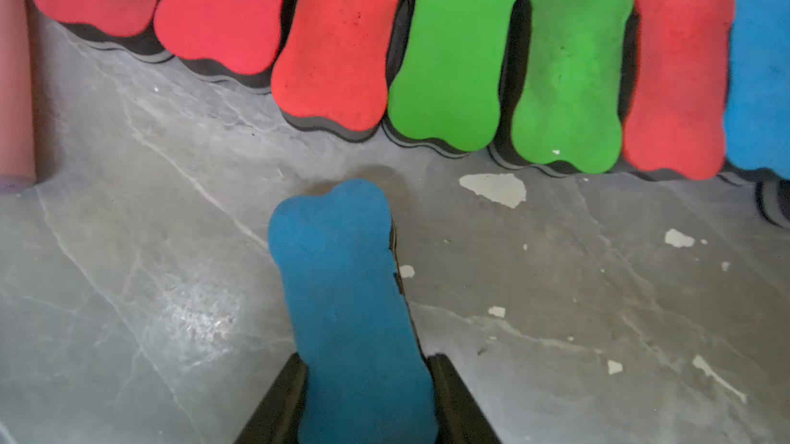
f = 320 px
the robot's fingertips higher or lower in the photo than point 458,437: Higher
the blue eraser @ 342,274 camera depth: 0.09 meters
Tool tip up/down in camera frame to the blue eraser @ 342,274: Up
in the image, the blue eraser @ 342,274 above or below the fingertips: Above
